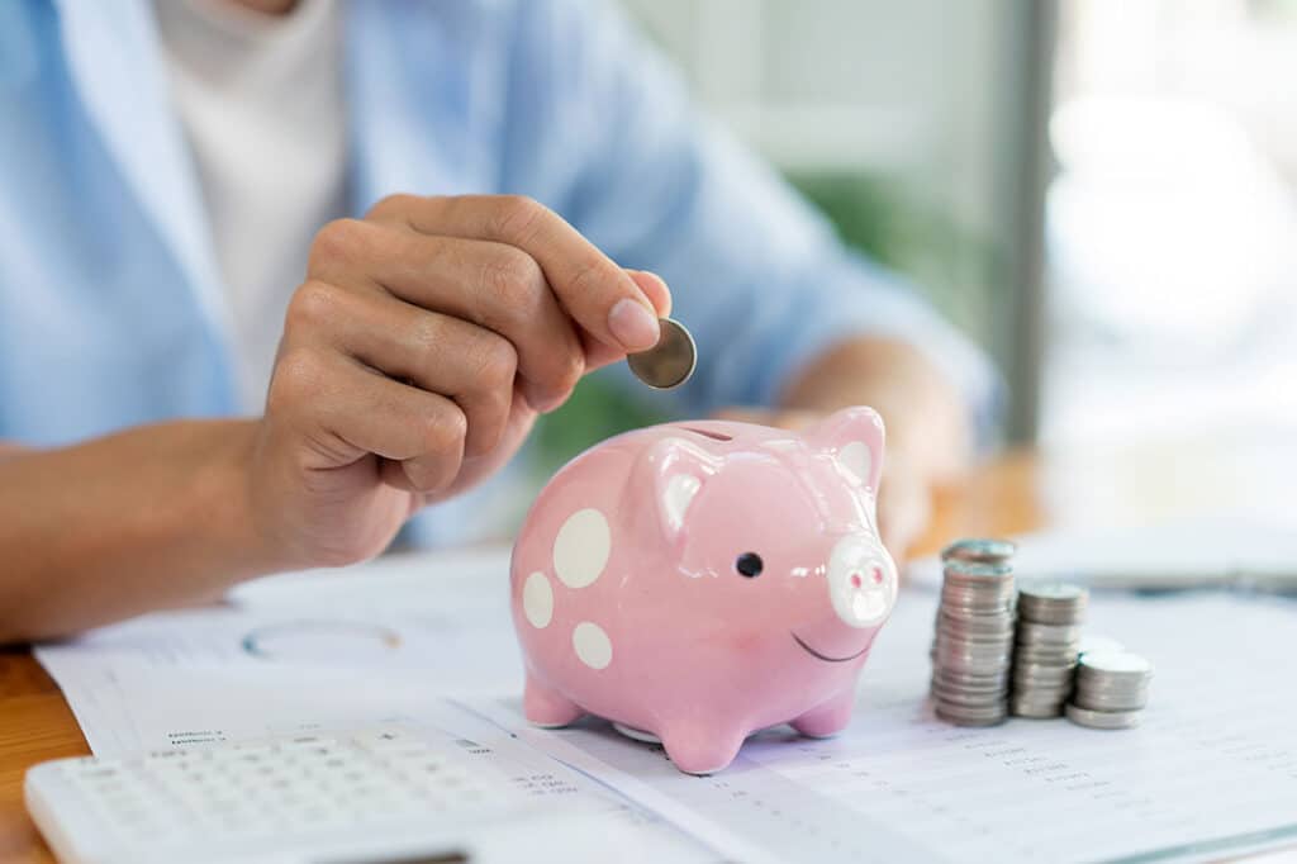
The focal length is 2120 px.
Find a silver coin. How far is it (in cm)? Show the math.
Pixel: (1115, 665)
Edges: (1078, 663), (1151, 668)
Apparent size = √((1151 − 1078)² + (668 − 663)²) = 73 px
Real size ≈ 2.4 cm
Distance from the camera = focal length × real size ÷ apparent size = 2120 × 2.4 ÷ 73 = 69.7 cm
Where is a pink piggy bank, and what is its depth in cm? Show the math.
Pixel: (706, 582)
Edges: (525, 656), (874, 514)
Apparent size = √((874 − 525)² + (656 − 514)²) = 377 px
Real size ≈ 11.4 cm
Distance from the camera = focal length × real size ÷ apparent size = 2120 × 11.4 ÷ 377 = 64.1 cm
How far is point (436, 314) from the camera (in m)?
0.677
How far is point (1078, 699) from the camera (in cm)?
69.3
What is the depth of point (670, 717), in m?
0.639
